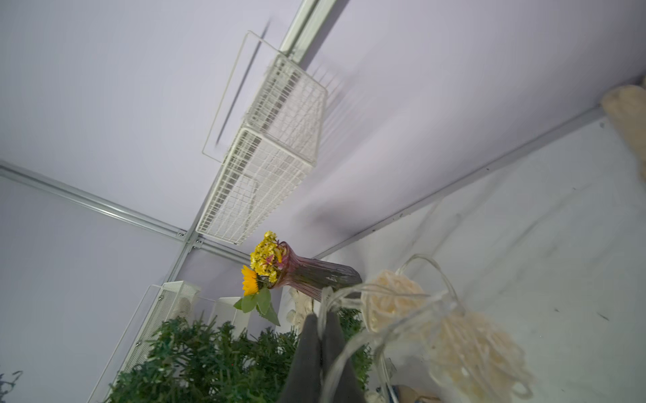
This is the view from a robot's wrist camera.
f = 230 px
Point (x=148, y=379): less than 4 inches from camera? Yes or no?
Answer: No
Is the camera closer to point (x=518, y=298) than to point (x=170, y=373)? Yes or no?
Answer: No
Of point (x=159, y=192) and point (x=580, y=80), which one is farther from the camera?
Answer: point (x=159, y=192)
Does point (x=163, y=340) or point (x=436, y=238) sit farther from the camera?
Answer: point (x=436, y=238)
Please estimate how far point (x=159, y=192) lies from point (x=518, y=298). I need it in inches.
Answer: 31.7
